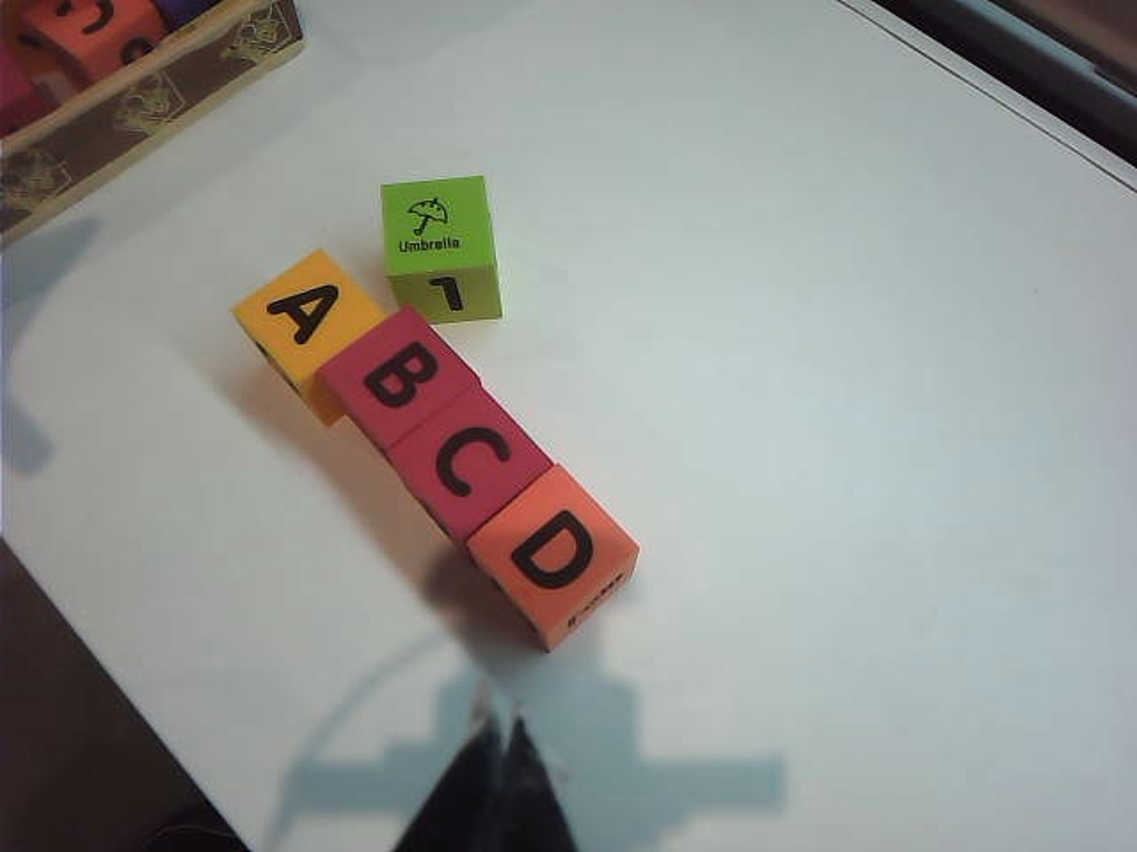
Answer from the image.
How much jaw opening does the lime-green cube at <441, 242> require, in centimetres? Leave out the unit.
5.1
